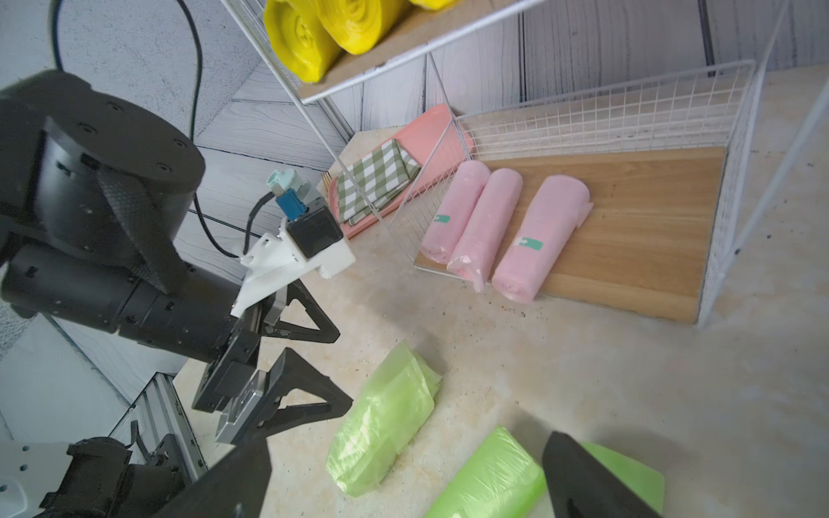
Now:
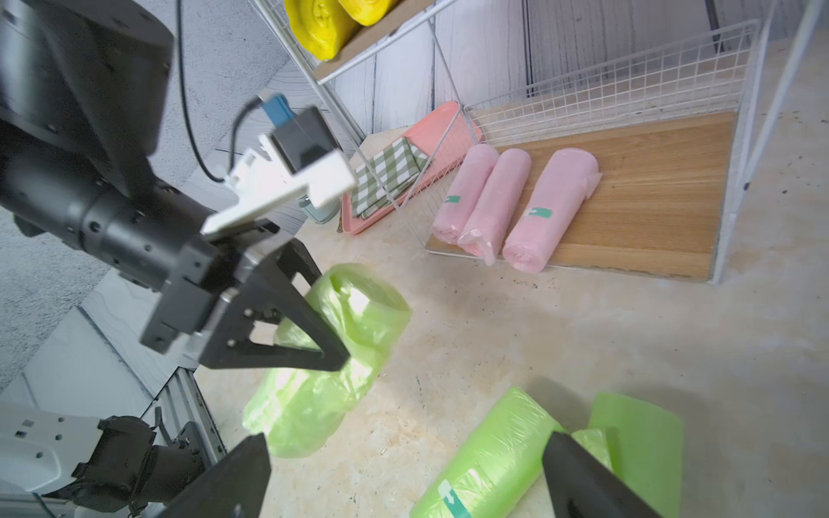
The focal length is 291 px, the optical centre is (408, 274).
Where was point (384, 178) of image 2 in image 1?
[372, 182]
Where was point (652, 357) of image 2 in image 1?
[636, 400]
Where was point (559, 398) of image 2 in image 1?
[544, 435]
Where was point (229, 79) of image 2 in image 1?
[208, 70]
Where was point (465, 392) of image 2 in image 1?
[451, 422]
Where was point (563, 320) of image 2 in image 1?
[550, 354]
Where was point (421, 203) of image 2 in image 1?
[409, 214]
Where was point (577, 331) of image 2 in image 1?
[563, 366]
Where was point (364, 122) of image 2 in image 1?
[352, 118]
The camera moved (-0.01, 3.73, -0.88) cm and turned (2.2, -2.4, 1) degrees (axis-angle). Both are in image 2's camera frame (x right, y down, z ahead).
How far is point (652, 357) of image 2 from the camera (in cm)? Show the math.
Match in image 1: (636, 400)
Lens distortion: small, but non-square pixels can throw off triangulation
Estimated depth ≈ 22.5 cm
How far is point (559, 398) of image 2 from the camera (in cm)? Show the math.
Match in image 1: (544, 435)
Lens distortion: small, but non-square pixels can throw off triangulation
Estimated depth ≈ 24.4 cm
